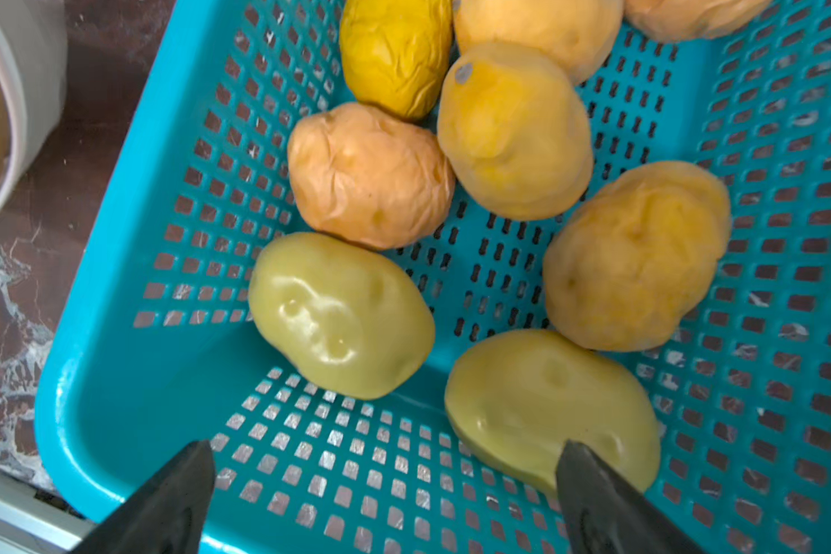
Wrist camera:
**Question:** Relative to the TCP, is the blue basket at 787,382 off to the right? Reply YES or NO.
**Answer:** YES

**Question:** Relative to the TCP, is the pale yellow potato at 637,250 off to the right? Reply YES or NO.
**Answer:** YES

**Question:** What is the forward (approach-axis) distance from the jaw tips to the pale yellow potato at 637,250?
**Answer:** 7.5 cm

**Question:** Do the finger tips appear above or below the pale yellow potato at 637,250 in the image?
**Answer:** below

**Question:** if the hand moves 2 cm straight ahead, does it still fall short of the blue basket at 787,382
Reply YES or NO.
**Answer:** YES

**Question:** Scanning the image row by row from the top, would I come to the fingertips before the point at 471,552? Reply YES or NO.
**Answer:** YES

